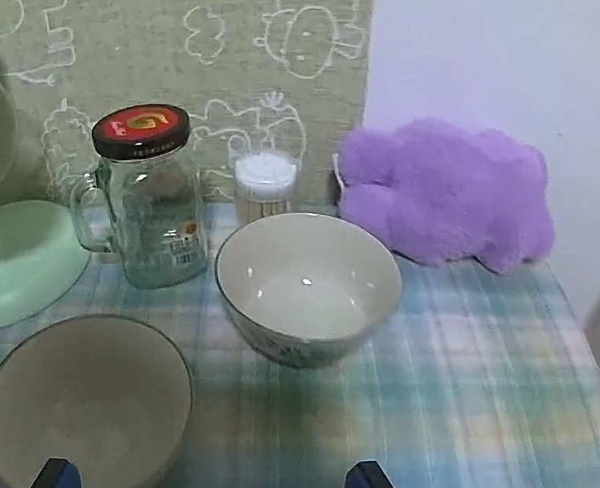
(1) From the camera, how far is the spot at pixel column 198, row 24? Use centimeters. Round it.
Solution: Roughly 39 cm
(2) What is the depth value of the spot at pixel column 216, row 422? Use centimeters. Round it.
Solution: Roughly 30 cm
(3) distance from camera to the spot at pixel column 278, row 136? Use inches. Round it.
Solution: Roughly 18 in
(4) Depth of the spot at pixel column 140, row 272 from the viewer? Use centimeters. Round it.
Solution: Roughly 37 cm
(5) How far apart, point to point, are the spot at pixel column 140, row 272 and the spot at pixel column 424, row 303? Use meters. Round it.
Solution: Roughly 0.24 m
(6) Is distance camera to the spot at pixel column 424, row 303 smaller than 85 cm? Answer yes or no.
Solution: Yes
